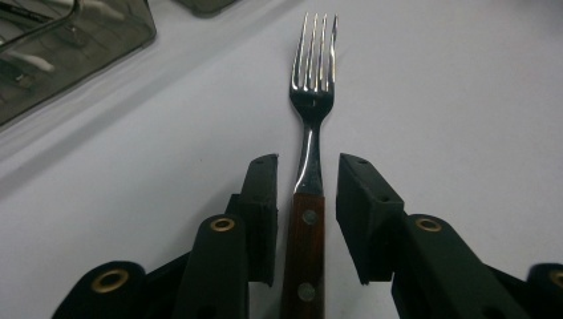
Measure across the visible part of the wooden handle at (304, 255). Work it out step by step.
Physical span ≈ 1.4 cm
Edge pixels: (286, 255), (323, 255)
Span in pixels = 323 − 286 = 37 px
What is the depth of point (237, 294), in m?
0.048
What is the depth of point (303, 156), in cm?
13.4
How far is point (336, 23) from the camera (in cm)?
18.9
